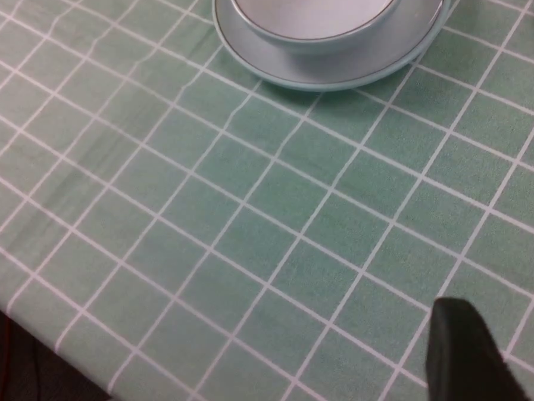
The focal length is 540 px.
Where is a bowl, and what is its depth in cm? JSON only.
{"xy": [315, 11], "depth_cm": 42.4}
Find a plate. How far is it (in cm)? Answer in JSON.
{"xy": [339, 71], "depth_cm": 39.2}
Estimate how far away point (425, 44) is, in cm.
39.1
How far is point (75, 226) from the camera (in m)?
0.39
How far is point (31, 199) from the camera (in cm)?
40.2
